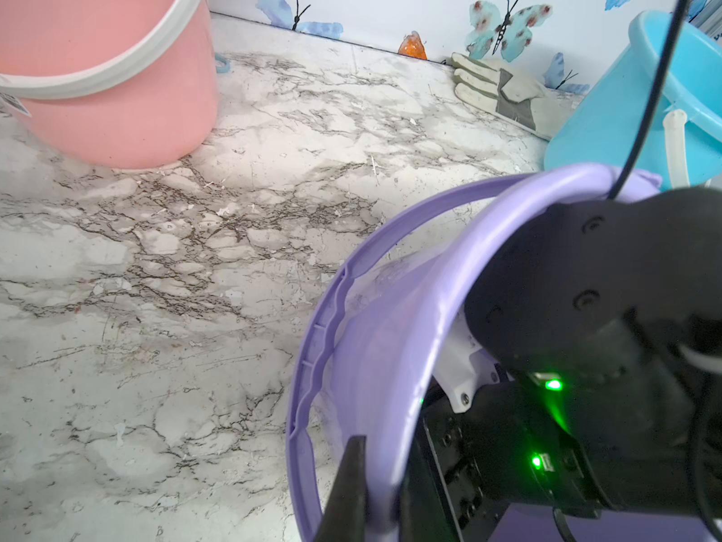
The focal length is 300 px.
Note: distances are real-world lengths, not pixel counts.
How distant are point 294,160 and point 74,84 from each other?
192mm

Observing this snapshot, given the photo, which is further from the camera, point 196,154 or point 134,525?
point 196,154

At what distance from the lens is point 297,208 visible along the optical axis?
0.337 m

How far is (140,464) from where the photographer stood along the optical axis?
0.221m

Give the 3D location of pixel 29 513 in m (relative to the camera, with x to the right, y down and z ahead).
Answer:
(-0.211, 0.145, 0.201)

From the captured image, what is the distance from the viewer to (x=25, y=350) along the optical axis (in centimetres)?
23.3

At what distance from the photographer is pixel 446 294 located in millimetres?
70

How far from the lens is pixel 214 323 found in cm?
27.0

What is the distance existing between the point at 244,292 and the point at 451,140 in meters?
0.354

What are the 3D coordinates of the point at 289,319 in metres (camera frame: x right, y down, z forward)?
(-0.066, 0.043, 0.286)

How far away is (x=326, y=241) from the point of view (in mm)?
329

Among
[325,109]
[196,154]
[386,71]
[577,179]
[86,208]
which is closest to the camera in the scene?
[577,179]

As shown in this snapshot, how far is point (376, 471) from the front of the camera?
69 mm

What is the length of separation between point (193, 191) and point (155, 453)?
22.0 centimetres

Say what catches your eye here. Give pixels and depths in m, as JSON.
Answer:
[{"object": "marble counter", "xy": [125, 329], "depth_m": 0.253}]

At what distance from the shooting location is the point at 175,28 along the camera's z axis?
201 mm

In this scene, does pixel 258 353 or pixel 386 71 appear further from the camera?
pixel 386 71

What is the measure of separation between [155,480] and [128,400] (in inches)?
2.27
